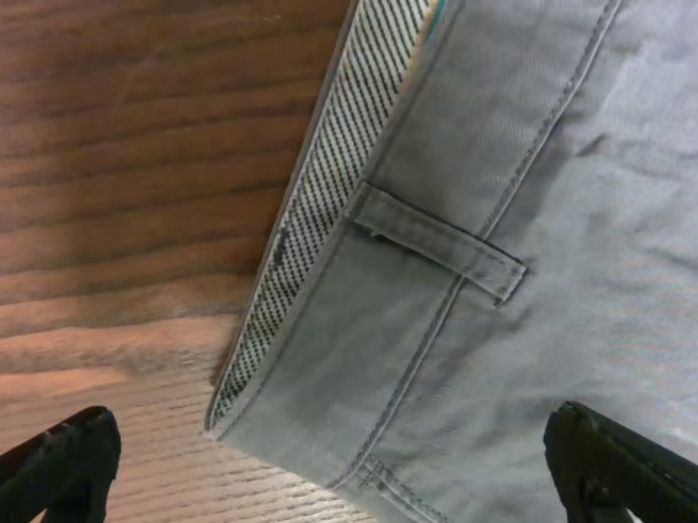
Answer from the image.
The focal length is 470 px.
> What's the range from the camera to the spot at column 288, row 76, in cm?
12.9 cm.
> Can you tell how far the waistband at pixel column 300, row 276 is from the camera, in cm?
14.0 cm.
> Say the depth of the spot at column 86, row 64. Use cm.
12.5 cm.
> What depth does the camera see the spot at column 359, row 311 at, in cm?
14.3 cm.
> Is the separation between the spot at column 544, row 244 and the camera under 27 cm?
Yep.
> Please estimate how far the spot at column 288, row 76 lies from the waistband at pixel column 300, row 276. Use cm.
5.7 cm.
